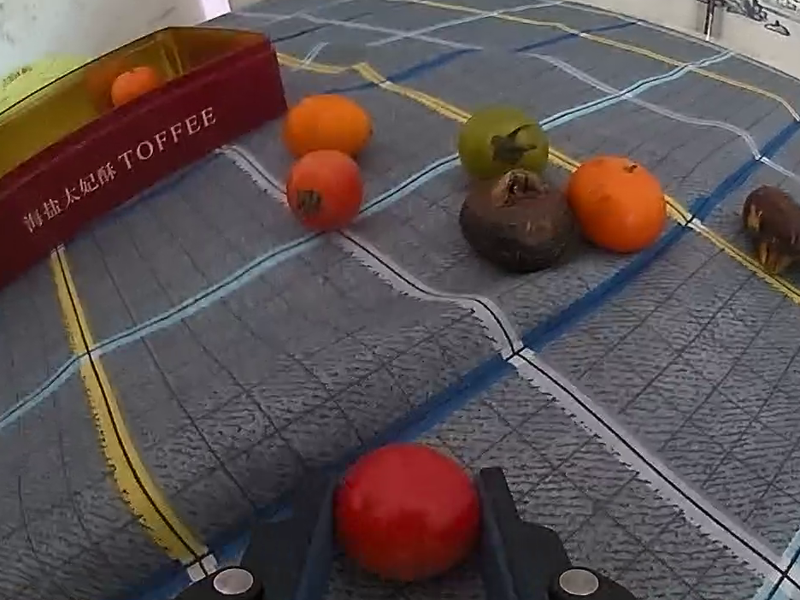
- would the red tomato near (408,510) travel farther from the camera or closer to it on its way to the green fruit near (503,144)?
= farther
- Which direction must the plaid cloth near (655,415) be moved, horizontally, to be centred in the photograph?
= left
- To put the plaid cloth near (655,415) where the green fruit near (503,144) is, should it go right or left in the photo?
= left
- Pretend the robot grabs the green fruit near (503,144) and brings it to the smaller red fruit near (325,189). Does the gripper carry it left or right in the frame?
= left
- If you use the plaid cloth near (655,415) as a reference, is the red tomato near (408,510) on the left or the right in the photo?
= left
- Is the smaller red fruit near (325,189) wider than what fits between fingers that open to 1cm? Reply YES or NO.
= YES.
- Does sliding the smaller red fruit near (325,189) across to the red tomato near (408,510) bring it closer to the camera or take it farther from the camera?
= closer
